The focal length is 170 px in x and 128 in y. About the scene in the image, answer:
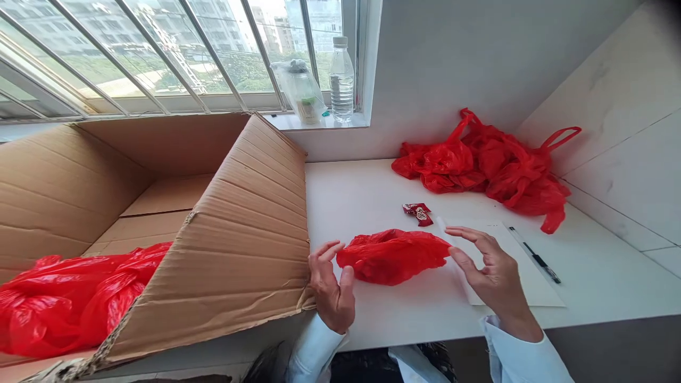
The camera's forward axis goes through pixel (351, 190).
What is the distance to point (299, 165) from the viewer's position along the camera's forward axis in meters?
0.496

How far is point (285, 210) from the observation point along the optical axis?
31.7cm

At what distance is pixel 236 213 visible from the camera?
8.52 inches

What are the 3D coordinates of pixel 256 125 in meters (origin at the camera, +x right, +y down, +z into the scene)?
(-0.212, -0.194, 0.376)

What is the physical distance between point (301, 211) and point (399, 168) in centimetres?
35.3

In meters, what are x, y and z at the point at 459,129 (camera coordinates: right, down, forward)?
(0.276, -0.211, 0.429)

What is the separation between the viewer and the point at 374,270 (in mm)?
304

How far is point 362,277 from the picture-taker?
310 mm

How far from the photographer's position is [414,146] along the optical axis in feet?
1.892

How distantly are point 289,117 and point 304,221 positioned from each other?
0.507m

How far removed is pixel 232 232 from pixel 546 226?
62.9 cm

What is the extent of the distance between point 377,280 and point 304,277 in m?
0.129

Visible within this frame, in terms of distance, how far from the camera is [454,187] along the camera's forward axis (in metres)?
0.493

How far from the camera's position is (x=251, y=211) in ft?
0.788

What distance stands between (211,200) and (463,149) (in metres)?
0.560

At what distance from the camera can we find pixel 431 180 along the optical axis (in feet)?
1.552

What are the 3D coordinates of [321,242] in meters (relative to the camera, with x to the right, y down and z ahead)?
(-0.146, 0.326, 0.810)
